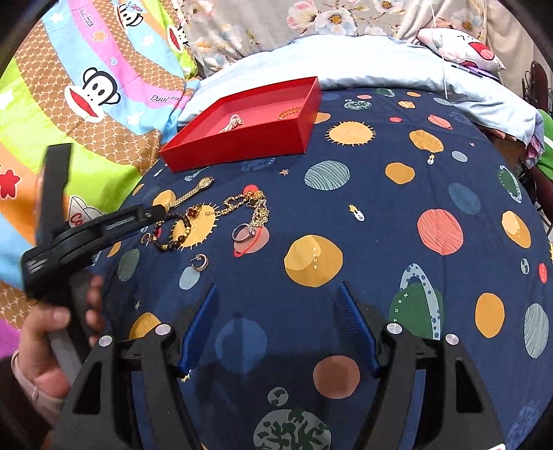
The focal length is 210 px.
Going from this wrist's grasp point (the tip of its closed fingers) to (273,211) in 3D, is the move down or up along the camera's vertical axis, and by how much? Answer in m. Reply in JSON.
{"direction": "up", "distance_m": 0.058}

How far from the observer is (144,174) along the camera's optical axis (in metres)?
0.404

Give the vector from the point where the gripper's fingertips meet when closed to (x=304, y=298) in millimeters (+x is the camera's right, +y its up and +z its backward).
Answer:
(18, -11, -21)

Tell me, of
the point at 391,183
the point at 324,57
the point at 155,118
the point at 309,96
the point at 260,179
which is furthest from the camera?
the point at 324,57

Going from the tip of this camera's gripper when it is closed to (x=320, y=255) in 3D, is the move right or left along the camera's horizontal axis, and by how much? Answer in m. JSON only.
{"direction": "right", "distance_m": 0.033}

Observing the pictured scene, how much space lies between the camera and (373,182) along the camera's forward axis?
0.647 ft

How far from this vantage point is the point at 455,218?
0.145 metres

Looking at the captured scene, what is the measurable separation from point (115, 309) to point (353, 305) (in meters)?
0.258

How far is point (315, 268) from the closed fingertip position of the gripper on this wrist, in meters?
0.044

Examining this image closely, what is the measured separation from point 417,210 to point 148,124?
24.20 inches

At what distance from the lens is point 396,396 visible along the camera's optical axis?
0.041 metres

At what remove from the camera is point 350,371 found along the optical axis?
10.9cm

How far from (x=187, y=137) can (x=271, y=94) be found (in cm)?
20.4

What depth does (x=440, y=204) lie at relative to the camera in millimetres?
159

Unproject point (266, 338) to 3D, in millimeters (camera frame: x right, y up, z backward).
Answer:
(-8, -74, -139)

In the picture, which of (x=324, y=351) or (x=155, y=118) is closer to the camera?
(x=324, y=351)

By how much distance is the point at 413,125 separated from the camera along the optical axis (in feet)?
0.801

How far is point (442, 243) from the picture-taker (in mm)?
137

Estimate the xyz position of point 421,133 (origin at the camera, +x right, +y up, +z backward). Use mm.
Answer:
(203, 140, -228)

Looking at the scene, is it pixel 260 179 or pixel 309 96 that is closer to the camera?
pixel 260 179

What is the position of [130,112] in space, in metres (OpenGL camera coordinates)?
(-0.450, 0.366, -0.460)

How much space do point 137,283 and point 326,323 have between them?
0.687ft

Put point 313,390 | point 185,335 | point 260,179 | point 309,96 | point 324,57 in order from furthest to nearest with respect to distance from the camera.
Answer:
point 324,57
point 309,96
point 260,179
point 313,390
point 185,335

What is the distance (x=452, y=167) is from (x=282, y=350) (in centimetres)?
25.9

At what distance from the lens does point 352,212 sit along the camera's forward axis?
183 millimetres

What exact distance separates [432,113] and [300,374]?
1.392ft

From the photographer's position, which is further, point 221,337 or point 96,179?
point 96,179
